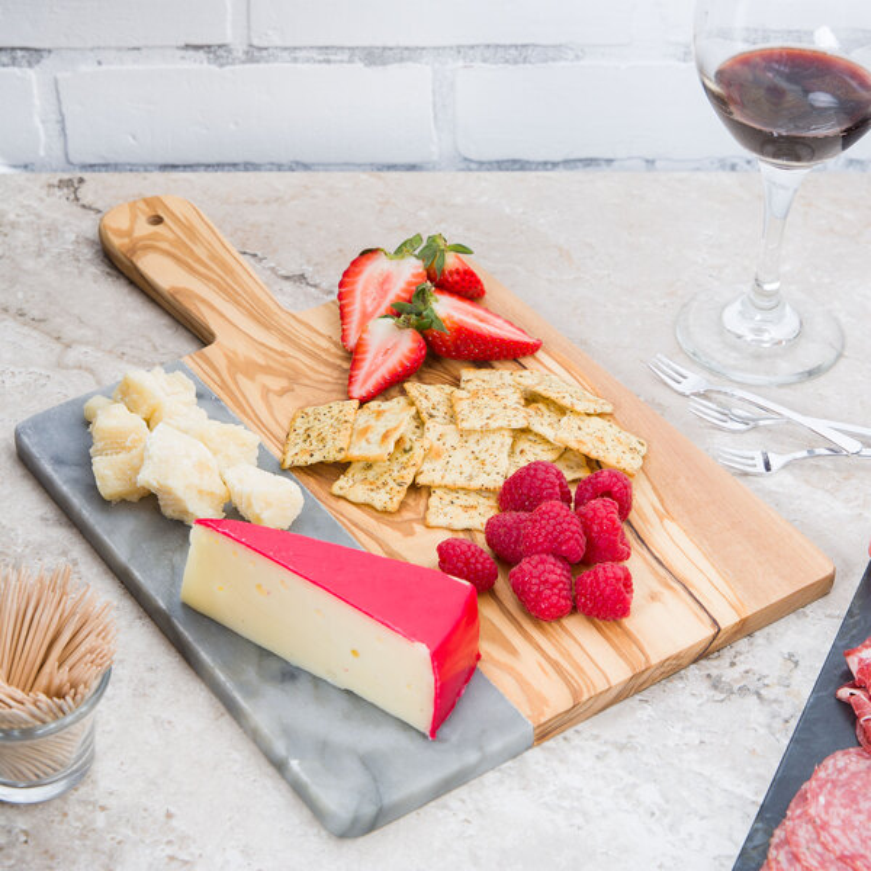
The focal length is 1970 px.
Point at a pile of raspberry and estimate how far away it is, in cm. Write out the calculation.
Pixel: (555, 543)
Edge pixels: (437, 548), (627, 542)
Size in the image = sqrt((627 - 437)^2 + (548 - 542)^2) = 190 px
True size ≈ 7.0 cm
Distance = focal length * true size / size in the image = 1970 * 7.0 / 190 = 72.6 cm
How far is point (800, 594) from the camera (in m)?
0.74
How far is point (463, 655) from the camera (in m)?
0.69
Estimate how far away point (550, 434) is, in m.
0.78
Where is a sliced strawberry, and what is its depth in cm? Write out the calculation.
Pixel: (468, 328)
Edge pixels: (399, 304), (533, 353)
Size in the image = sqrt((533 - 399)^2 + (353 - 304)^2) = 143 px
True size ≈ 6.0 cm
Distance = focal length * true size / size in the image = 1970 * 6.0 / 143 = 82.7 cm
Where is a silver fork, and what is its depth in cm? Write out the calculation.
Pixel: (706, 386)
Edge pixels: (648, 363), (863, 446)
Size in the image = sqrt((863 - 648)^2 + (446 - 363)^2) = 230 px
True size ≈ 9.8 cm
Distance = focal length * true size / size in the image = 1970 * 9.8 / 230 = 83.9 cm
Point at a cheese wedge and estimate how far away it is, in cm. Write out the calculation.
Pixel: (338, 613)
Edge pixels: (190, 552), (472, 671)
Size in the image = sqrt((472 - 190)^2 + (671 - 552)^2) = 306 px
True size ≈ 10.7 cm
Distance = focal length * true size / size in the image = 1970 * 10.7 / 306 = 68.9 cm
